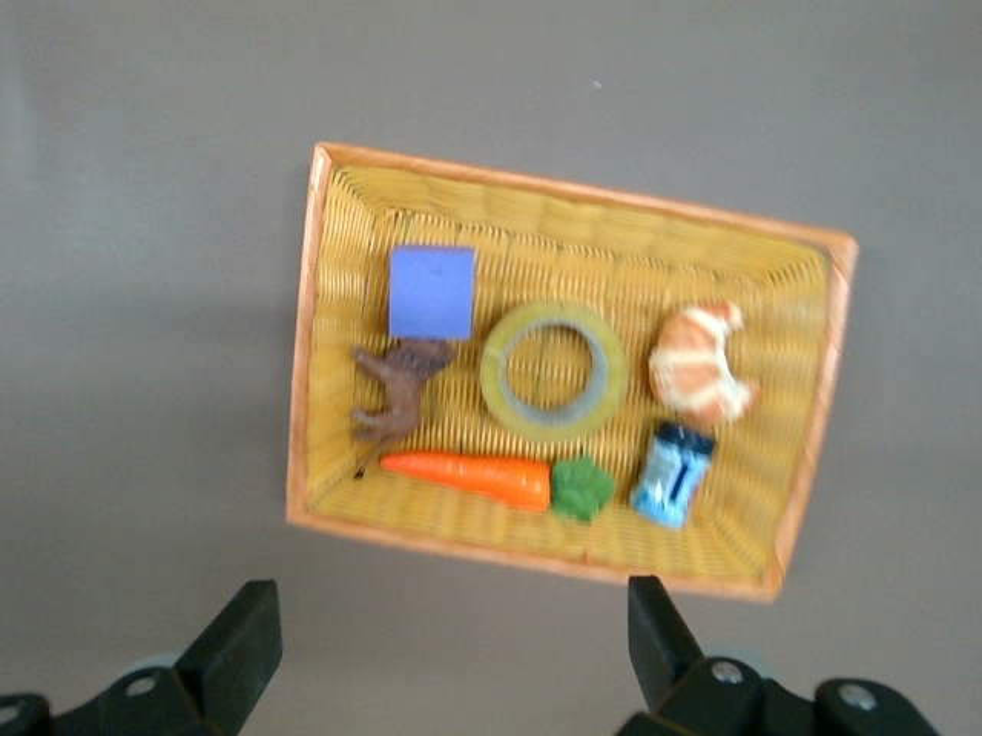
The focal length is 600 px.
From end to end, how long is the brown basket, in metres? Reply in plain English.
The object referred to as the brown basket is roughly 0.39 m long.
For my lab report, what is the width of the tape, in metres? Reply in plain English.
The tape measures 0.11 m across.
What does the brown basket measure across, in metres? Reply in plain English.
The breadth of the brown basket is about 0.28 m.
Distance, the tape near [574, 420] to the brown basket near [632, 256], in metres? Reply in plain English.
Straight-line distance, the tape near [574, 420] to the brown basket near [632, 256]: 0.14 m.
